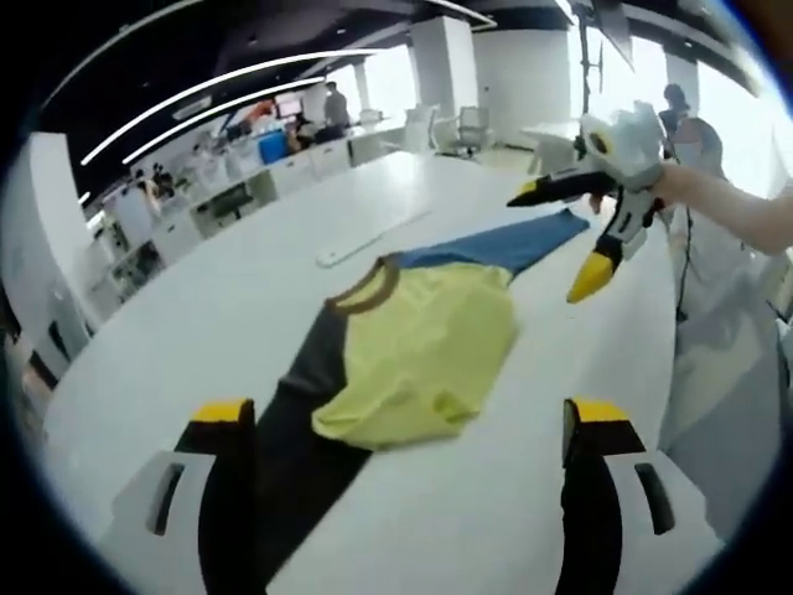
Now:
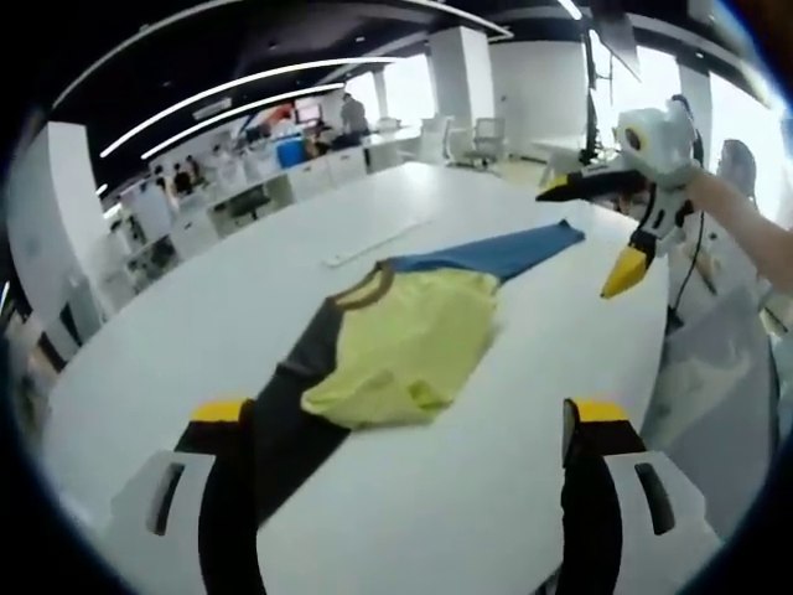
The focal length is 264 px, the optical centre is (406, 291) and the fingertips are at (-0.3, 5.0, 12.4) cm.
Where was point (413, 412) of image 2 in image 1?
[438, 427]
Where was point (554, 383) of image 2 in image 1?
[579, 385]
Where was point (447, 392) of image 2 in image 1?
[473, 402]
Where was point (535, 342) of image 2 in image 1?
[557, 340]
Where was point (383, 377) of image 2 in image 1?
[402, 391]
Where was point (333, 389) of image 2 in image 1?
[347, 408]
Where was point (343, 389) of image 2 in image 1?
[359, 408]
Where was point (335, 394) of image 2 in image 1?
[350, 414]
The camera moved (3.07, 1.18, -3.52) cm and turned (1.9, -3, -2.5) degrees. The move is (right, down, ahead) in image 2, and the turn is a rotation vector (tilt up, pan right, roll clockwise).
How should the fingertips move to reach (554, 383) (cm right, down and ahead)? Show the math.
Match in image 1: (579, 385)
Lens distortion: too large to triangulate
Estimated depth ≈ 25.9 cm
Right of the camera ≈ 17.2 cm
Down from the camera ≈ 10.8 cm
From the fingertips = (right, down, depth) − fingertips = (17.2, 10.8, 25.9) − (-0.3, 5.0, 12.4) = (17.5, 5.8, 13.5) cm
Between the fingers? no
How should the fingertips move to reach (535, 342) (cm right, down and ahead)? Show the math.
Match in image 1: (557, 340)
Lens distortion: too large to triangulate
Estimated depth ≈ 31.1 cm
Right of the camera ≈ 16.9 cm
Down from the camera ≈ 6.7 cm
From the fingertips = (right, down, depth) − fingertips = (16.9, 6.7, 31.1) − (-0.3, 5.0, 12.4) = (17.2, 1.7, 18.7) cm
Between the fingers? no
